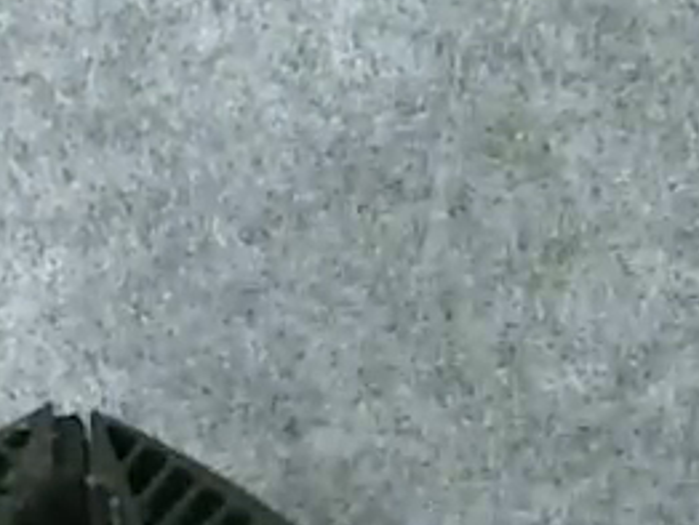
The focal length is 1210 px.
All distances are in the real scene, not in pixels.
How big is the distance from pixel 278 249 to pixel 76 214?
0.028m

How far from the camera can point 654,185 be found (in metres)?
0.176

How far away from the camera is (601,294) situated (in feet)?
0.566

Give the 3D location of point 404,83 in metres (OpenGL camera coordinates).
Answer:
(0.007, 0.025, -0.170)

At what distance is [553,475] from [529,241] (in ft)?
0.104

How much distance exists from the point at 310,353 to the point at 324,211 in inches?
0.76

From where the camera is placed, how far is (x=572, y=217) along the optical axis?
0.173 m

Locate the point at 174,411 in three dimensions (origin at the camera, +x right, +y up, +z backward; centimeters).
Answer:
(-2.3, -2.0, -15.8)

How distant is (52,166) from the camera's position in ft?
0.520

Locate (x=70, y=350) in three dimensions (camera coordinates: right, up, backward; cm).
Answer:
(-3.6, -1.2, -15.6)

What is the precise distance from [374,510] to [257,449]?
0.018 meters

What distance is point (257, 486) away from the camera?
6.24 inches

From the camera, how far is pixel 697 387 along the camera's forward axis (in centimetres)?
17.4

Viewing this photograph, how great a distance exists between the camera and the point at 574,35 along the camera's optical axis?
6.96 inches

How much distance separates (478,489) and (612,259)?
37 mm

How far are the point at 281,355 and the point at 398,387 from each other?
0.64 inches

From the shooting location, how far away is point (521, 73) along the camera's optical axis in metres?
0.174

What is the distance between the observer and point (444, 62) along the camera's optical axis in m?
0.172
